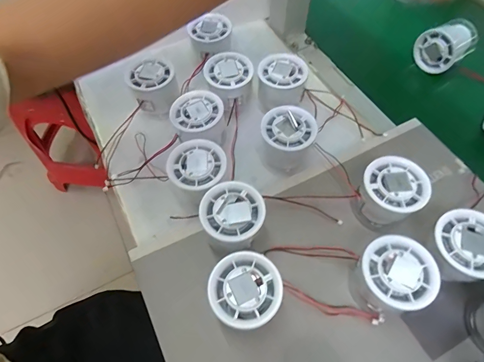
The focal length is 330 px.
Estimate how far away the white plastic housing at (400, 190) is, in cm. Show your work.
Endpoints: (359, 190), (432, 190)
Real size: about 7.0 cm
Size in the image = 432 - 359 = 73 px
Depth = focal length * real size / size in the image = 330 * 7.0 / 73 = 31.6 cm
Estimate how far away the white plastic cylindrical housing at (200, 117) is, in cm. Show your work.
Endpoints: (169, 117), (224, 117)
Real size: about 6.2 cm
Size in the image = 224 - 169 = 55 px
Depth = focal length * real size / size in the image = 330 * 6.2 / 55 = 37.2 cm
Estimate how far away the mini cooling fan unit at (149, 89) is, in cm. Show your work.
Endpoints: (152, 57), (152, 115)
Real size: about 7.0 cm
Size in the image = 115 - 57 = 58 px
Depth = focal length * real size / size in the image = 330 * 7.0 / 58 = 39.8 cm
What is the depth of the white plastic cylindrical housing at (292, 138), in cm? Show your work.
Endpoints: (286, 105), (286, 172)
Real size: about 7.3 cm
Size in the image = 172 - 105 = 67 px
Depth = focal length * real size / size in the image = 330 * 7.3 / 67 = 36.0 cm
